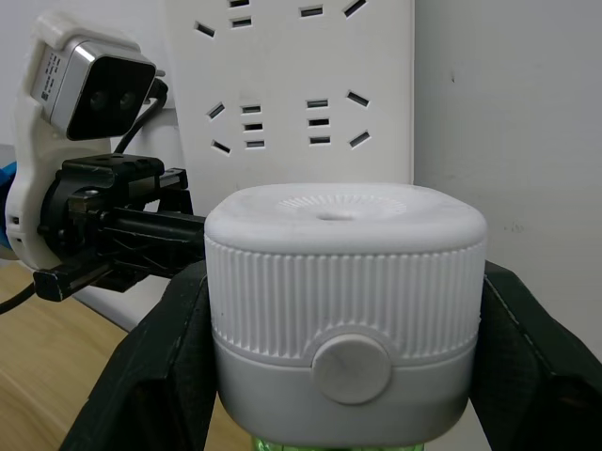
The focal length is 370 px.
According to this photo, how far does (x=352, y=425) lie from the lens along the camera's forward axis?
0.216 feet

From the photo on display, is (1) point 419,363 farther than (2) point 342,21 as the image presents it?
No

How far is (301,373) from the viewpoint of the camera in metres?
0.06

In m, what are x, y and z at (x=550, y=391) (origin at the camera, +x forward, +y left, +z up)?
(0.057, -0.040, -0.026)

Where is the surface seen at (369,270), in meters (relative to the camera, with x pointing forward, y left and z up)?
(0.060, -0.011, -0.007)

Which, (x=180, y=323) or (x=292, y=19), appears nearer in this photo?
(x=180, y=323)

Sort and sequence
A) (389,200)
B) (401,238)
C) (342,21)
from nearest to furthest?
1. (401,238)
2. (389,200)
3. (342,21)

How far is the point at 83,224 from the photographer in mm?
147

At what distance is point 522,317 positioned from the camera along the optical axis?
6.5cm

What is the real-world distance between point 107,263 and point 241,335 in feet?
0.37

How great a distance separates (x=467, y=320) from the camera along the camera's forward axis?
2.62 inches

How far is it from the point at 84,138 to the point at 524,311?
0.539 feet

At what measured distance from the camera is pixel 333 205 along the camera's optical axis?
0.08m

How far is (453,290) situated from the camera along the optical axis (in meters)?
0.06

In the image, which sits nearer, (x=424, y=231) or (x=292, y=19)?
(x=424, y=231)

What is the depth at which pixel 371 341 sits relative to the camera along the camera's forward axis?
6.1cm

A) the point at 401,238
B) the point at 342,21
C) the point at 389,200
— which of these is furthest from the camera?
the point at 342,21

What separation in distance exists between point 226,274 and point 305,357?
20 millimetres

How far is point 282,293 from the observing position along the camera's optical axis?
0.06 metres

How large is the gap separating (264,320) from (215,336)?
0.01 meters

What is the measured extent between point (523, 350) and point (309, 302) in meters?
0.04

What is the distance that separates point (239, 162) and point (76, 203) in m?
0.07

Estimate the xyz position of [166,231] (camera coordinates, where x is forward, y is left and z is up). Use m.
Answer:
(0.139, 0.051, -0.002)
